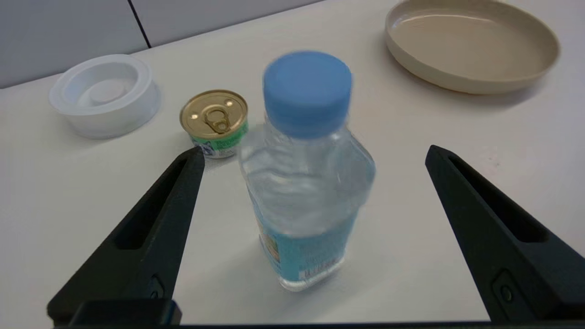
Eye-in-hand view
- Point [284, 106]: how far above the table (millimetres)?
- 173 mm
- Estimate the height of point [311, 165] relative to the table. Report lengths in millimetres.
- 145 mm
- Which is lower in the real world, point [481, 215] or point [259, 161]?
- point [259, 161]
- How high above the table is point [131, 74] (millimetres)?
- 26 mm
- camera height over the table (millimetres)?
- 242 mm
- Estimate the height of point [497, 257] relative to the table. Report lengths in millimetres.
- 163 mm
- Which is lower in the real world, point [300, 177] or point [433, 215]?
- point [433, 215]
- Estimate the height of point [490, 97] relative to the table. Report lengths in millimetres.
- 0 mm
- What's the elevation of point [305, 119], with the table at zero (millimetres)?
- 169 mm
